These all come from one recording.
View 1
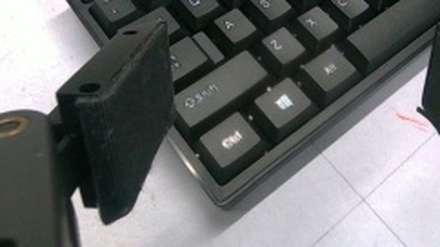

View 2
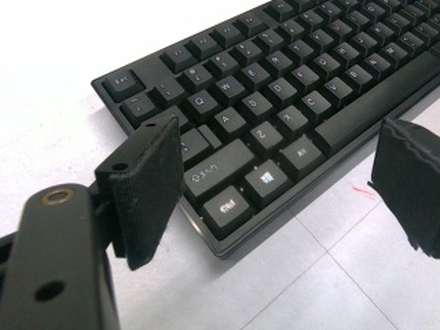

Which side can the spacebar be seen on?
right
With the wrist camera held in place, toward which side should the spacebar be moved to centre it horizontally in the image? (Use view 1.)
left
